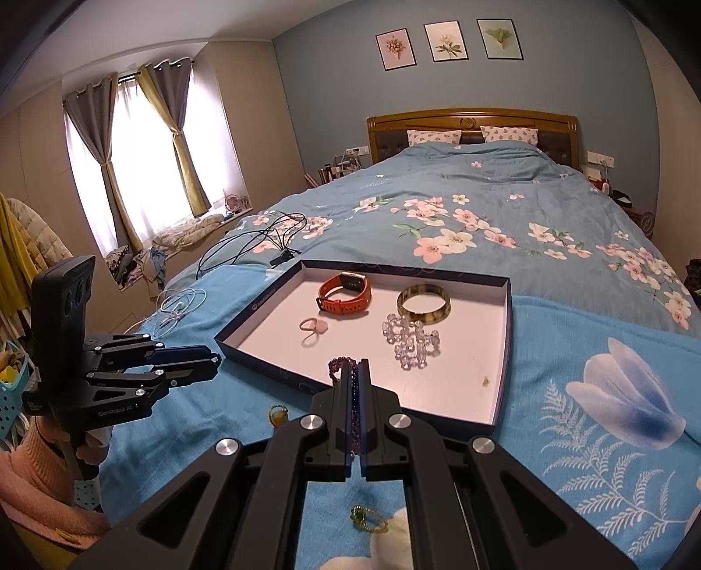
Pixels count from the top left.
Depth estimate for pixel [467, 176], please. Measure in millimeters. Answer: I'd say 1102 mm.
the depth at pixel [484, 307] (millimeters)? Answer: 282 mm, roughly.
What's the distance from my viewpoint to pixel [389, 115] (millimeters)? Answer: Somewhere near 1897 mm.
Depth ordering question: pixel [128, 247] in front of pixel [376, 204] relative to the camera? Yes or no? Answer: no
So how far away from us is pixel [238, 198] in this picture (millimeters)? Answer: 2339 mm, roughly.
